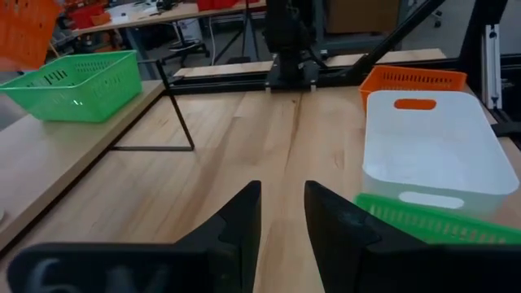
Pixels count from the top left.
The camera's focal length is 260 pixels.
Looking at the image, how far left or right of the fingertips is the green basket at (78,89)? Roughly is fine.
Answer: Left by 22 centimeters.
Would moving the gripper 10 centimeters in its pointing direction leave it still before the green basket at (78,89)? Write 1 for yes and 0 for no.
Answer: 1
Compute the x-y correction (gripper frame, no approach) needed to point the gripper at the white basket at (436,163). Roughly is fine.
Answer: Right by 25 centimeters / down by 10 centimeters.
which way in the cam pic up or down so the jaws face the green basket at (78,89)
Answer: Up.
